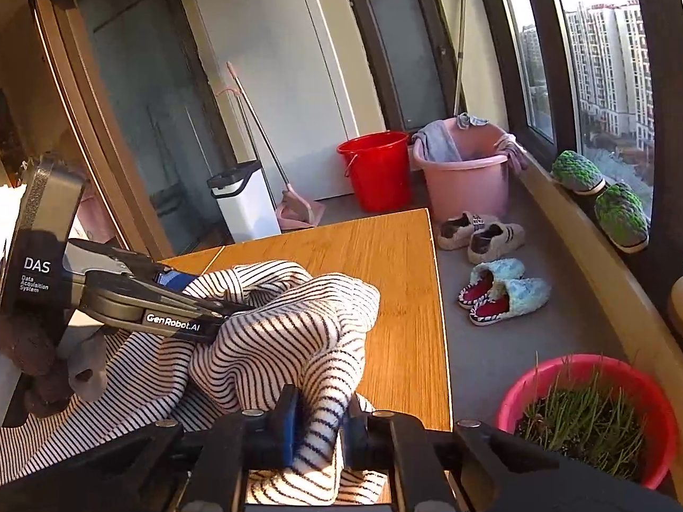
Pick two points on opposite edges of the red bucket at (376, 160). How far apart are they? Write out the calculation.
Actual span ≈ 27.8 cm
Edges: (349, 177), (409, 168)
Apparent span = √((409 − 349)² + (177 − 168)²) = 61 px
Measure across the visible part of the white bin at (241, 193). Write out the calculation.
Actual span ≈ 23.5 cm
Edges: (221, 210), (270, 195)
Apparent span = √((270 − 221)² + (210 − 195)²) = 51 px
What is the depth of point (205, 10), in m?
1.596
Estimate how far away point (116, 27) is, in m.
1.606
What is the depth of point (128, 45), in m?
1.672
